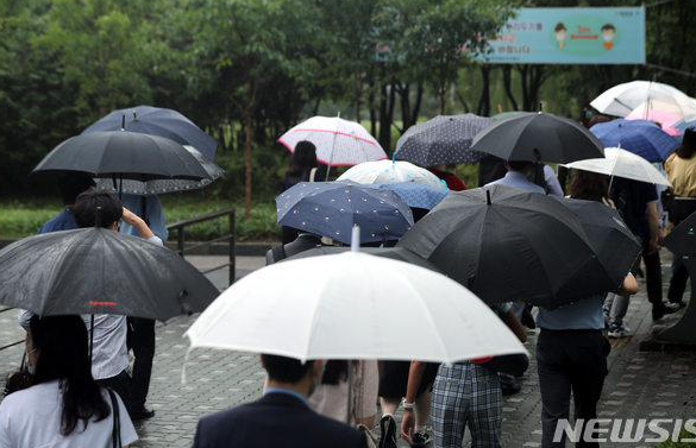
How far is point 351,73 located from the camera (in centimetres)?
3821

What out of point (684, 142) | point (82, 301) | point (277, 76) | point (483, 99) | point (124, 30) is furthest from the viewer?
point (483, 99)

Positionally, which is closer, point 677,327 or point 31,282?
point 31,282

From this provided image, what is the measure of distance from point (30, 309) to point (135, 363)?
272 inches

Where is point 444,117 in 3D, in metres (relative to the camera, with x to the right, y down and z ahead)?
(1.07, -1.19, 18.42)

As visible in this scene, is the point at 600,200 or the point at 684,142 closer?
the point at 600,200

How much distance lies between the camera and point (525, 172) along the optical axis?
11.9m

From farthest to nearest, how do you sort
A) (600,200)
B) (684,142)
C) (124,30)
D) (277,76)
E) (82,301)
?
1. (277,76)
2. (124,30)
3. (684,142)
4. (600,200)
5. (82,301)

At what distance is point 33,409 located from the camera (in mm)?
5859

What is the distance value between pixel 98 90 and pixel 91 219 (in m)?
30.4

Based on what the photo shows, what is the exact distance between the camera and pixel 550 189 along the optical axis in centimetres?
1653

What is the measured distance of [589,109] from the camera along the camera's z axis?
3383 centimetres

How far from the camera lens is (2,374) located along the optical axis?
51.0 feet

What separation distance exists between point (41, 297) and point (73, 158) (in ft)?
17.8

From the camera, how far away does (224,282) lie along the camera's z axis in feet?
81.6

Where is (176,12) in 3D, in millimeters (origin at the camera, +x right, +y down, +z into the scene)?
(-3994, -4937, 38651)

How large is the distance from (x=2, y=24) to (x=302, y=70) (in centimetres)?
633

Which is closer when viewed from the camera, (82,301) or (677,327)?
(82,301)

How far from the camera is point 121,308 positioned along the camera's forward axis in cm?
600

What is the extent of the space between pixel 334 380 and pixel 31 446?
221 centimetres

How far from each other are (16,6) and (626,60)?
14587mm

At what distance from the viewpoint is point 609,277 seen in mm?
8358

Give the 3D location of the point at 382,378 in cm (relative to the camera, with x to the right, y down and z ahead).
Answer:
(23, 103, 1104)
